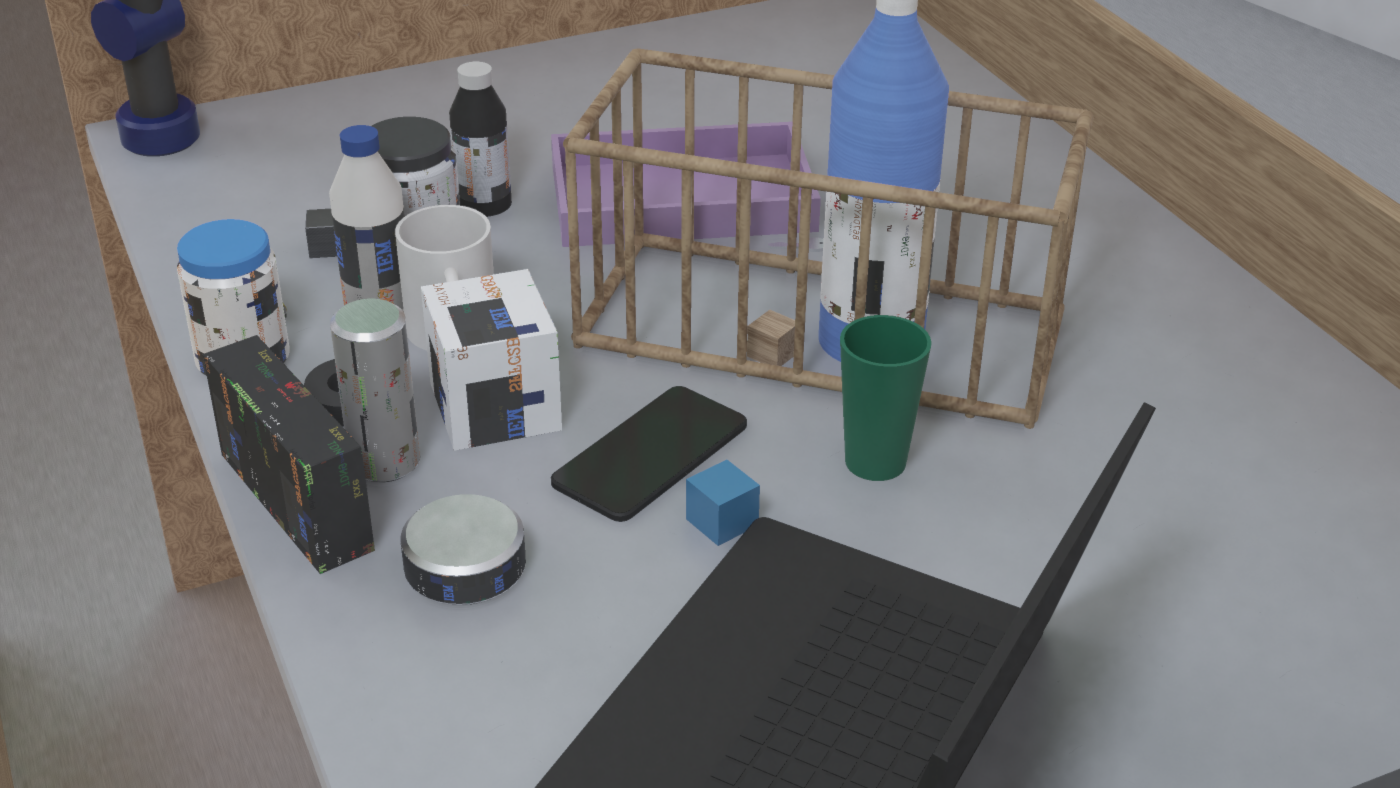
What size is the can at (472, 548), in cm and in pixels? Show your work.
Actual size ≈ 8.3 cm
Edge pixels: (402, 555), (524, 543)
Size in pixels = √((524 - 402)² + (555 - 543)²) = 123 px
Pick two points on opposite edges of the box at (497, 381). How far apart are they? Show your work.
Actual size ≈ 12.7 cm
Edge pixels: (480, 277), (507, 440)
Size in pixels = √((507 - 480)² + (440 - 277)²) = 165 px
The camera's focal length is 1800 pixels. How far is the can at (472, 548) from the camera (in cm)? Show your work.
Distance from the camera = focal length · actual size / size in pixels = 1800 · 8.3 / 123 = 121.5 cm
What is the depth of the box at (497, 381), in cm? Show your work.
Distance from the camera = focal length · actual size / size in pixels = 1800 · 12.7 / 165 = 138.5 cm
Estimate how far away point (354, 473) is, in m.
1.231
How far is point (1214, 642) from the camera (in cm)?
121.0
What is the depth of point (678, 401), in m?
1.412
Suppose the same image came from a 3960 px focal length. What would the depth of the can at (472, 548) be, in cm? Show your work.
Distance from the camera = focal length · actual size / size in pixels = 3960 · 8.3 / 123 = 267.2 cm
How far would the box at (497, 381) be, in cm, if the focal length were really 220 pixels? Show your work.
Distance from the camera = focal length · actual size / size in pixels = 220 · 12.7 / 165 = 16.9 cm
